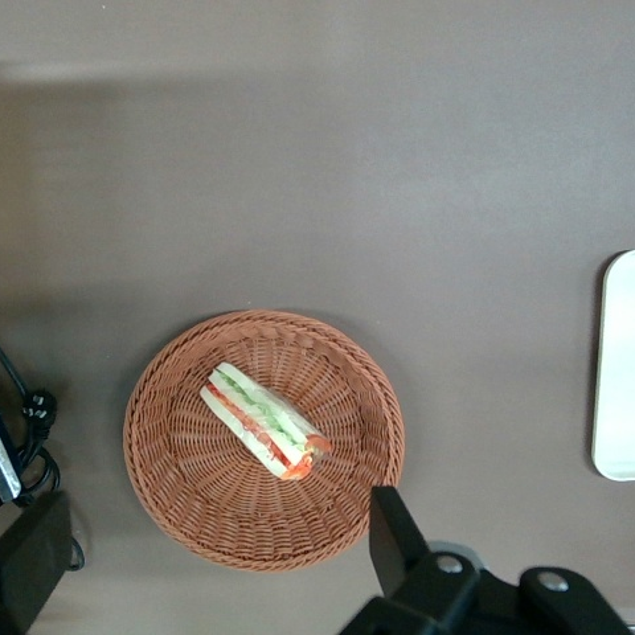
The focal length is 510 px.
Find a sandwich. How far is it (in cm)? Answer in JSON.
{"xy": [261, 422], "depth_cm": 48.4}
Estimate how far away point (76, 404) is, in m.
0.584
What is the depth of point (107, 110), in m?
0.522
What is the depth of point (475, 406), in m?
0.581
